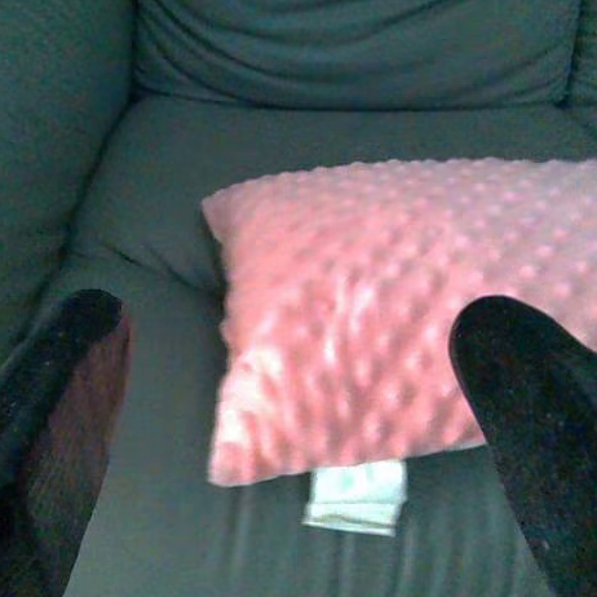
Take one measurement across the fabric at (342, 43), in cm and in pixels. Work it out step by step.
Physical size ~ 49.9 cm
Edges: (137, 43), (573, 43)
Apparent size = 573 - 137 = 436 px
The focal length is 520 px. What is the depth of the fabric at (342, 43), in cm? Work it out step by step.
Distance = focal length * physical size / apparent size = 520 * 49.9 / 436 = 59.5 cm
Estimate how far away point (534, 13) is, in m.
0.57
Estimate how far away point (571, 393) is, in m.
0.07
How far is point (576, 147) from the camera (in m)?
0.55
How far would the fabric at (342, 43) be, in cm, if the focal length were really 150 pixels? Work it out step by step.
Distance = focal length * physical size / apparent size = 150 * 49.9 / 436 = 17.2 cm
